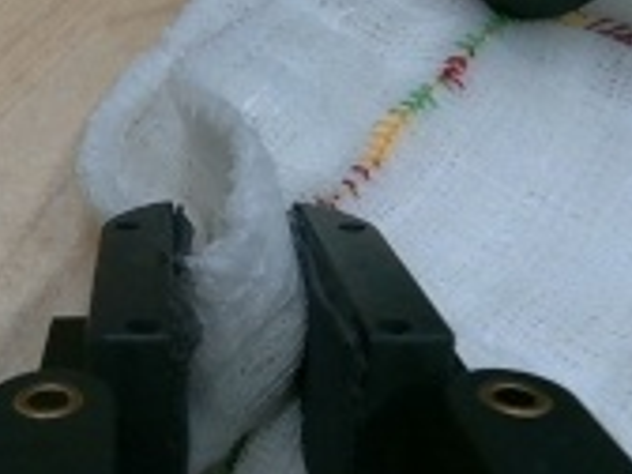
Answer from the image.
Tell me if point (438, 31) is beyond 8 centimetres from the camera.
Yes
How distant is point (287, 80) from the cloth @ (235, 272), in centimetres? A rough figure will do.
Roughly 3 centimetres
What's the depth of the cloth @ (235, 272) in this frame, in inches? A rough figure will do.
Roughly 4 inches
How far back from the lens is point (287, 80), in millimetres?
Roughly 115 millimetres
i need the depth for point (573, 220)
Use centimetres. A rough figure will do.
Roughly 12 centimetres
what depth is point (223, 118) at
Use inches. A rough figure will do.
Roughly 4 inches
